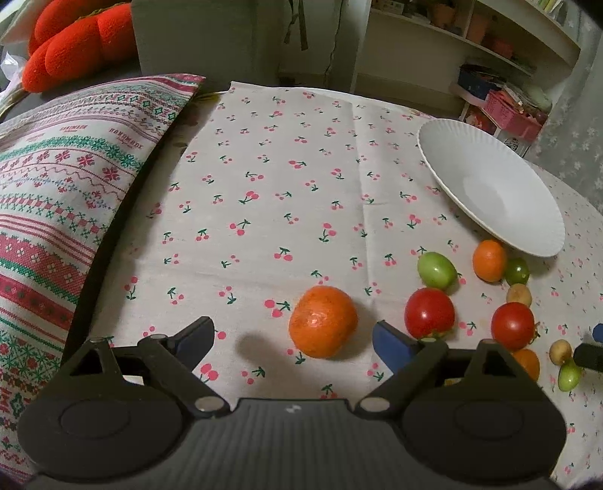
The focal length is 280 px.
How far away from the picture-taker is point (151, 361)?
0.077m

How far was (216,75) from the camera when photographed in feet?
1.106

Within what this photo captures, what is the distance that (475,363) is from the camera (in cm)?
7.0

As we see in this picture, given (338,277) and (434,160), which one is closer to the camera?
(338,277)

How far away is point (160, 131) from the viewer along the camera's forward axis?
0.252 metres

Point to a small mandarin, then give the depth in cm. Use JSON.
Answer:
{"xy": [490, 261], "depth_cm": 19.4}

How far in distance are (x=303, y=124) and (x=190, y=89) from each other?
0.158 m

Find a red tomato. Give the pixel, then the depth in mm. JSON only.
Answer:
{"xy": [430, 312], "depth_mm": 162}

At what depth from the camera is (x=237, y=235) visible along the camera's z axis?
21.9 cm

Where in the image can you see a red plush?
(75,41)

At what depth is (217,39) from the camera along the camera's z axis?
0.951 feet

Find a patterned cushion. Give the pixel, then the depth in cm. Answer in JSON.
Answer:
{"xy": [55, 195], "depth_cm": 15.2}

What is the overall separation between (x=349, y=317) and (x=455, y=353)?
0.240 ft

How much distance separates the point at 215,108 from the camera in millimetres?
327

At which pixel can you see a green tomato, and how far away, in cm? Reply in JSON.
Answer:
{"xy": [437, 268], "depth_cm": 19.0}

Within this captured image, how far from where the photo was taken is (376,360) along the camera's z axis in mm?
171

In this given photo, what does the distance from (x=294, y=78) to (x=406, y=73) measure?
1.771 feet

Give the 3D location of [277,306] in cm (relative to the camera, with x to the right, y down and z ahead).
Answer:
(-1.0, 3.3, 18.9)

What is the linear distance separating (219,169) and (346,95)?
0.248 m

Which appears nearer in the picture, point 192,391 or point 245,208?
point 192,391

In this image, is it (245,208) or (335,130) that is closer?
(245,208)

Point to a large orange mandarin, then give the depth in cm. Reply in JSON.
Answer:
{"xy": [322, 321], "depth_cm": 14.8}

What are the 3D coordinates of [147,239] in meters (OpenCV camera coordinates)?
(-0.120, -0.015, 0.210)
